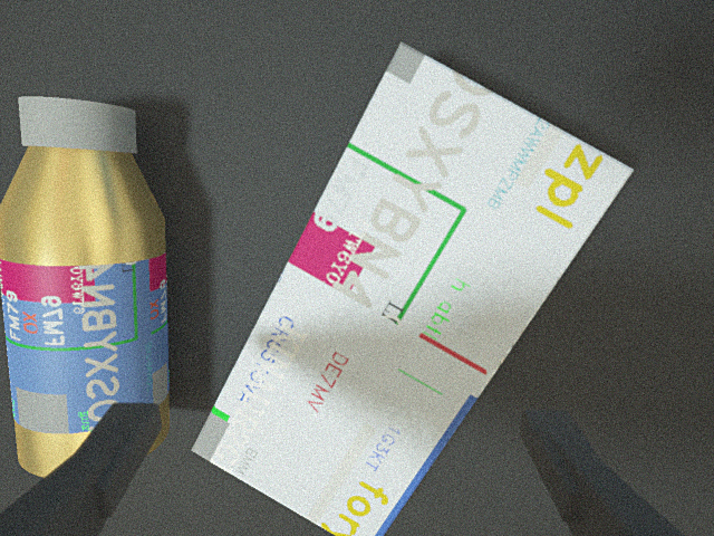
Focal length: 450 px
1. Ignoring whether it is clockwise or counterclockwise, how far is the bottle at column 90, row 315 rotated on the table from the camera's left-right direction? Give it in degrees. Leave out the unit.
87
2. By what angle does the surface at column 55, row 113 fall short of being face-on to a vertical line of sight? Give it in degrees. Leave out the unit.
15
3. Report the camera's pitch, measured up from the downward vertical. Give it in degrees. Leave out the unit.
14
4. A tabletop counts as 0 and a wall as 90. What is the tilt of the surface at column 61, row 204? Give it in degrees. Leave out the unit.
33
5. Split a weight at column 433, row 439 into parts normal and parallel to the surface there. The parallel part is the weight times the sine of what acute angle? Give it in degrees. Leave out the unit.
0
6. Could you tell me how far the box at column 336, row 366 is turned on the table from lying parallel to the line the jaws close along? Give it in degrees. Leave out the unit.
63
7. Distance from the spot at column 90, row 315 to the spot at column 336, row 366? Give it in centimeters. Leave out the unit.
7.2
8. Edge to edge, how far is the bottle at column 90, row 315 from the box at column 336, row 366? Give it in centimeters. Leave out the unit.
1.4
